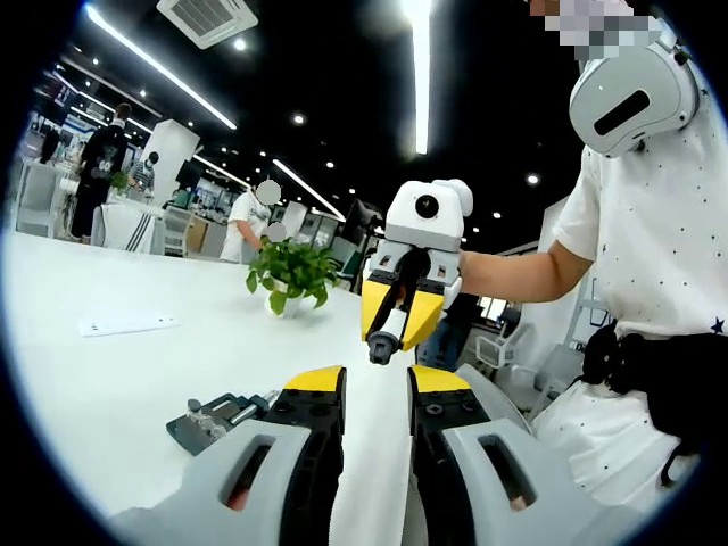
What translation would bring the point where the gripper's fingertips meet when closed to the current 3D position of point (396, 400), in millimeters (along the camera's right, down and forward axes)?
(56, 273, 404)

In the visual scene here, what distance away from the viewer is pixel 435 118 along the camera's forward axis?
262.2cm

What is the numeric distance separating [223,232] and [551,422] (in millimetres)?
5215

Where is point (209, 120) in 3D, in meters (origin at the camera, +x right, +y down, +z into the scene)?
(-3.568, -3.188, 3.677)

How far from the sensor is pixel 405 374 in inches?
27.74

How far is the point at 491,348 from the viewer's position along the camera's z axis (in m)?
2.14

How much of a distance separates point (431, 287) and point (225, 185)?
22.454 feet

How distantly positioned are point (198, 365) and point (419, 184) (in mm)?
484

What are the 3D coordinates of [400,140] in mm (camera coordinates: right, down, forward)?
(447, -1934, 3377)

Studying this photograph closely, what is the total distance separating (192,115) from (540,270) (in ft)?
20.57

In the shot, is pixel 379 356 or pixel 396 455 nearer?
pixel 379 356

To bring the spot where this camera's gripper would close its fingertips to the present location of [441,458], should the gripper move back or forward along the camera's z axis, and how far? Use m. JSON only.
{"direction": "back", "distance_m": 0.065}

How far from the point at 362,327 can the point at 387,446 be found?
33.9 centimetres

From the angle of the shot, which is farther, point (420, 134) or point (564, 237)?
point (420, 134)

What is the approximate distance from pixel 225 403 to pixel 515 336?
2716 millimetres

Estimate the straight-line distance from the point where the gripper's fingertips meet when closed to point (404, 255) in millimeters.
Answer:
137

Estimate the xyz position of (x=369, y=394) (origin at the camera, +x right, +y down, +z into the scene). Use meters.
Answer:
(-0.007, 0.308, 0.517)

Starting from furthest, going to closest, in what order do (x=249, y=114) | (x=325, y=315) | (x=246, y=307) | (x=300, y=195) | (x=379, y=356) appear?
(x=300, y=195) > (x=249, y=114) > (x=325, y=315) > (x=246, y=307) > (x=379, y=356)

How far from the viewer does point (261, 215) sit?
1642 millimetres

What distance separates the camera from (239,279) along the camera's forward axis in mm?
1106

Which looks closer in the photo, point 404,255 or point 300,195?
point 404,255

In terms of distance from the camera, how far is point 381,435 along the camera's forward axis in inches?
14.53

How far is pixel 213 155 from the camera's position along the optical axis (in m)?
4.86

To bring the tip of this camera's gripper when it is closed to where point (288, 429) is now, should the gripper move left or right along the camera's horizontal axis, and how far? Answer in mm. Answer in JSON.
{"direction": "left", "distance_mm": 27}

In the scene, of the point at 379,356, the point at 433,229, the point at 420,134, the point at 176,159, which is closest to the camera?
the point at 379,356

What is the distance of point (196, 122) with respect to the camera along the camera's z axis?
3.72m

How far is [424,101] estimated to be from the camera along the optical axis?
6.561 feet
